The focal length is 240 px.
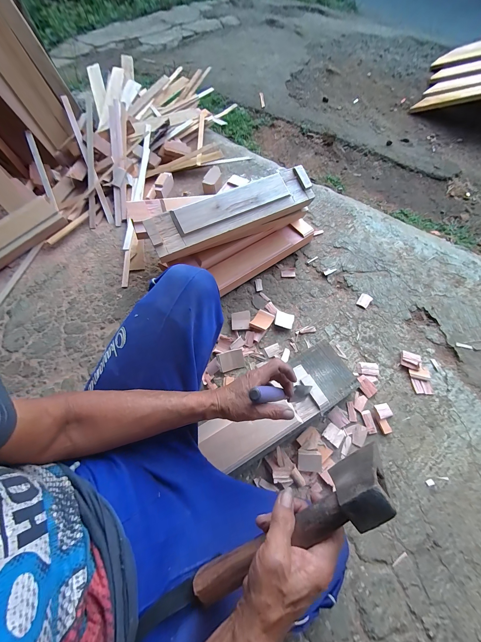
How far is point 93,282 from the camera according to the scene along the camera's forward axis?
0.839 meters

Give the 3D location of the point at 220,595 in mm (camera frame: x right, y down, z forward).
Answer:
(-25, 336, 297)

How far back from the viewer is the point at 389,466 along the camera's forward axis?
0.585 metres

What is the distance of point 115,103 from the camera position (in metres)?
0.999

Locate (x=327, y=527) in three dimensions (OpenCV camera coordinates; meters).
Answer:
(0.094, 0.222, 0.260)

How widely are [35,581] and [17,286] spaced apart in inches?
36.00

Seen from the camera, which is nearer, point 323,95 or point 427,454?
point 427,454

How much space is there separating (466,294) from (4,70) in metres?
1.681

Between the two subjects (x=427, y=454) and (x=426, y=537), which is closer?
(x=426, y=537)

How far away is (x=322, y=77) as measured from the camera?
1765mm

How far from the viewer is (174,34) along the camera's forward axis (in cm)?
186.9

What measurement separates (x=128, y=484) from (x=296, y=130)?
1.738 metres

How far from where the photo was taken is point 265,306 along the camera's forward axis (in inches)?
31.03

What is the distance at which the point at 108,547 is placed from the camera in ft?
0.897

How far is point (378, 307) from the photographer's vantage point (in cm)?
77.2

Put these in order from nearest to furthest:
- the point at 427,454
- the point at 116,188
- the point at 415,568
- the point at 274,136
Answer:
1. the point at 415,568
2. the point at 427,454
3. the point at 116,188
4. the point at 274,136

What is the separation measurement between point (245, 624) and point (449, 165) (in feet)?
5.954

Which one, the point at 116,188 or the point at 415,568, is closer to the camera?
the point at 415,568

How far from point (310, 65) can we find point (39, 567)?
276.2 centimetres

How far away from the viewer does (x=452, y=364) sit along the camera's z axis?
0.689 meters

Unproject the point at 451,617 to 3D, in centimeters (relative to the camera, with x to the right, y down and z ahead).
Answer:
(41.3, 58.0, 47.4)

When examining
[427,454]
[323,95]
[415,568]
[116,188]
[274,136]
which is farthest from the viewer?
[323,95]

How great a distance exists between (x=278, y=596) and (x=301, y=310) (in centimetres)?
64.5
